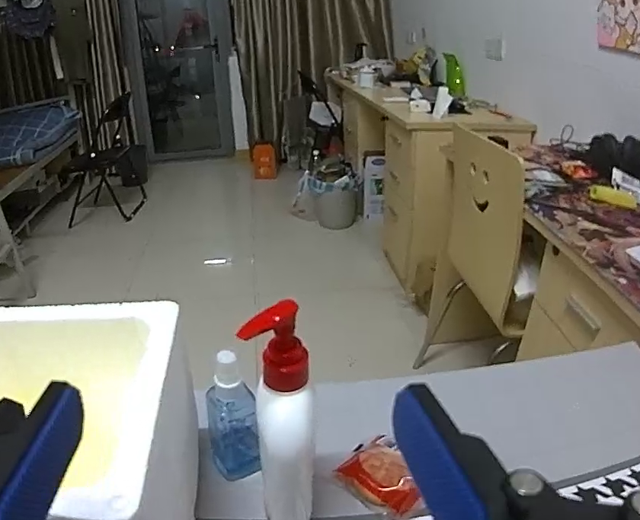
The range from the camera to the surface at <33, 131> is 2.7 m.
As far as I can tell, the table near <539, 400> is 0.4 m from the camera.
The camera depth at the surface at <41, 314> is 0.3 m.
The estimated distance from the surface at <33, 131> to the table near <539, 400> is 3.3 m.
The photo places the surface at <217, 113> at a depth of 3.7 m.
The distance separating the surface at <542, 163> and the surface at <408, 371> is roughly 0.8 m.
